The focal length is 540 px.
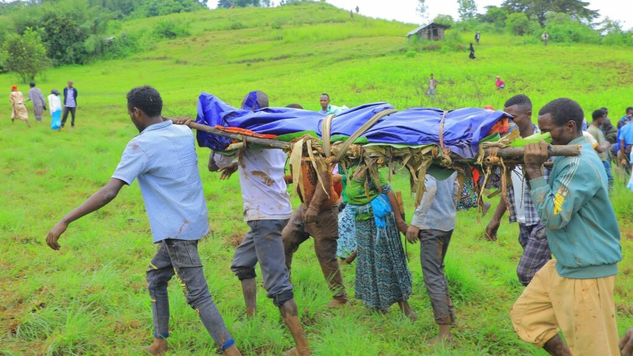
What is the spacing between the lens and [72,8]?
41.3m

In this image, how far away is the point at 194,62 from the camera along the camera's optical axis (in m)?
37.1

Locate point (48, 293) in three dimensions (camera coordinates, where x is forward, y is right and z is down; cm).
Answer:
(468, -231, 99)

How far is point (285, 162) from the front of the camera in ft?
13.9

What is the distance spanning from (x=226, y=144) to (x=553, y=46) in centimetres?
3575

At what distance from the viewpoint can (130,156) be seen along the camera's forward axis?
3.37 metres

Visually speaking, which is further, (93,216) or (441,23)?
(441,23)

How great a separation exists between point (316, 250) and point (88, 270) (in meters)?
2.24

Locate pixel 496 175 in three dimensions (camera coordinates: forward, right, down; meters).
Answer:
(3.38, 1.12, -0.02)

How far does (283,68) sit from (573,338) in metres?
30.6

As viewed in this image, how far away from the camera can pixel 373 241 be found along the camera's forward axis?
4531 mm

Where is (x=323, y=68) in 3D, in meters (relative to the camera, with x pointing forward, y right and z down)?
(30.62, 0.40, -6.14)

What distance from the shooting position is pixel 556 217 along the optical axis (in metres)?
2.89

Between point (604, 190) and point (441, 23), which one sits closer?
point (604, 190)

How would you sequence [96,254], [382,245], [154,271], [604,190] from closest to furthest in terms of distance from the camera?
[604,190] → [154,271] → [382,245] → [96,254]

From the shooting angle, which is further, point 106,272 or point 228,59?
point 228,59

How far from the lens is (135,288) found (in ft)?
16.3

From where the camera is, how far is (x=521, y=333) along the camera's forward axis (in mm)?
3352

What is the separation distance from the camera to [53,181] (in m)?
8.82

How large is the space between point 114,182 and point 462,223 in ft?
17.0

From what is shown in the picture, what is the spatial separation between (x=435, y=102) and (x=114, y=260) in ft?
28.9

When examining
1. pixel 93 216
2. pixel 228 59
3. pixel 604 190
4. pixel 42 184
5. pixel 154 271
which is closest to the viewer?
pixel 604 190

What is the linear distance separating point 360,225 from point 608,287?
201 centimetres
